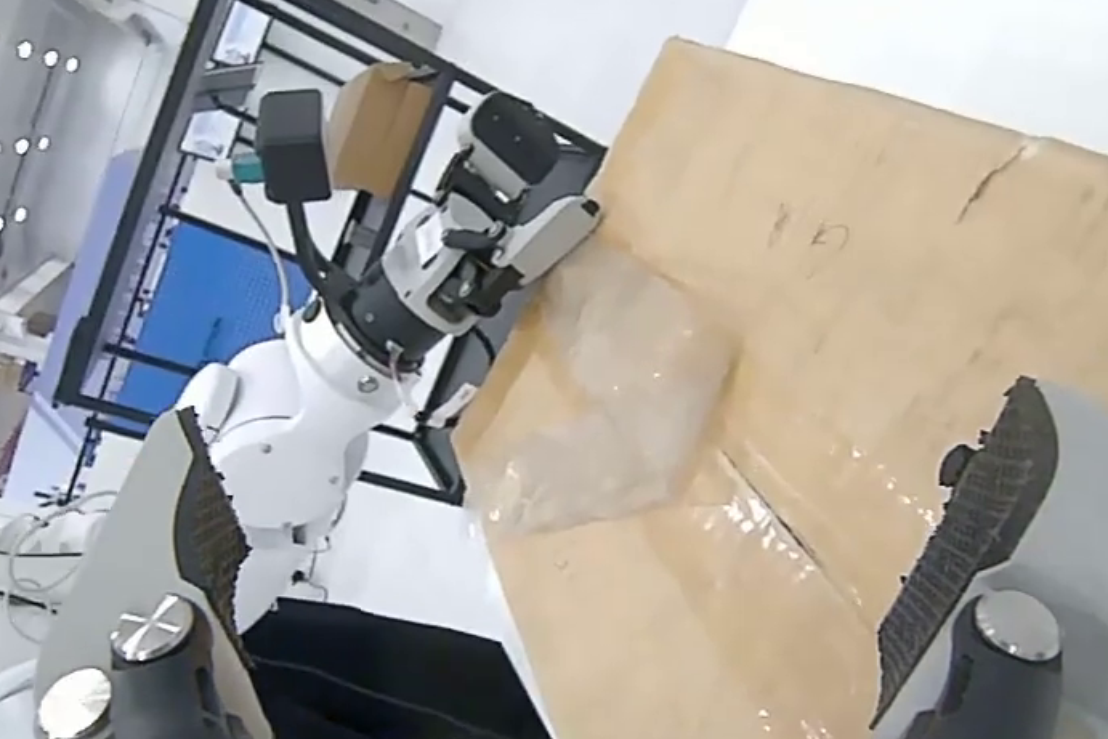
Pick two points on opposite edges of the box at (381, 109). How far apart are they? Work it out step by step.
Physical size ≈ 21.1 cm
Opposite edges: (351, 188), (399, 62)
Apparent size = √((399 − 351)² + (188 − 62)²) = 135 px
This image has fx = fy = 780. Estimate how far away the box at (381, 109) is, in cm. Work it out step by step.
Depth = focal length × physical size / apparent size = 780 × 21.1 / 135 = 121.9 cm
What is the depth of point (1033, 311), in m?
0.172
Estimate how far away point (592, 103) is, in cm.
253.3
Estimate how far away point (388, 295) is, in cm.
41.4
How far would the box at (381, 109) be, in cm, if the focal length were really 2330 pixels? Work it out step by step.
Depth = focal length × physical size / apparent size = 2330 × 21.1 / 135 = 364.2 cm
